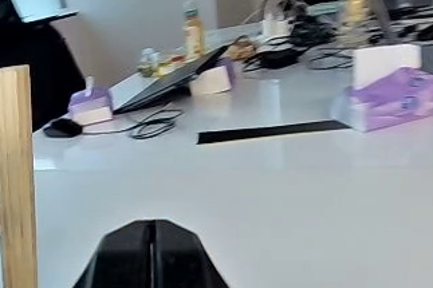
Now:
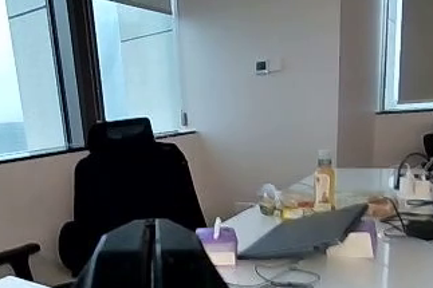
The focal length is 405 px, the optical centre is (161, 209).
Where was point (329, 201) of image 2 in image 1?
[199, 52]
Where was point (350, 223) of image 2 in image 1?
[208, 59]
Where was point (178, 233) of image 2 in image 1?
on the gripper
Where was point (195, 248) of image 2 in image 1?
on the gripper
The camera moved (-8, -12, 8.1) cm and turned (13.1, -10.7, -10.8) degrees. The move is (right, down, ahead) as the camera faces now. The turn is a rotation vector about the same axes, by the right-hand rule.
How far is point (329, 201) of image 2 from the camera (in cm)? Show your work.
In image 1: (199, 52)
Lens distortion: small
With the camera's turn undone = (199, 52) rotated by (-13.1, 10.7, 10.8) degrees = (293, 164)
Disparity in y = 164 − 201 = -37 px
Pixels from centre = 164 − 209 = -45 px
Depth = (focal length × move down − pixels from centre × move ahead) / disparity = (405 × (-12) − (-45) × 8.1) / (-37) = (-4860 − (-364.5)) / (-37) = -4495.5 / (-37) = 121.5 cm
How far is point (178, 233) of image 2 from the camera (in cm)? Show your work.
In image 1: it moves with the camera, so can't triangulate
Estimated depth ≈ 8.9 cm
